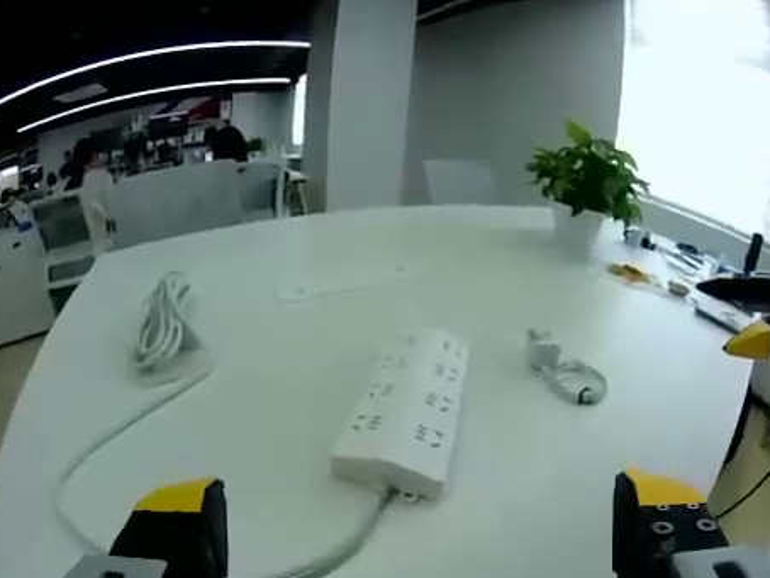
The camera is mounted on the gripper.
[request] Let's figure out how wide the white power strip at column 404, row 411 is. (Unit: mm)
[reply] 92
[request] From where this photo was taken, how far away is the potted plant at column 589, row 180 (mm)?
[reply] 807
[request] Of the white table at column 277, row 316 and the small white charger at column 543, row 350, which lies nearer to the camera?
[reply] small white charger
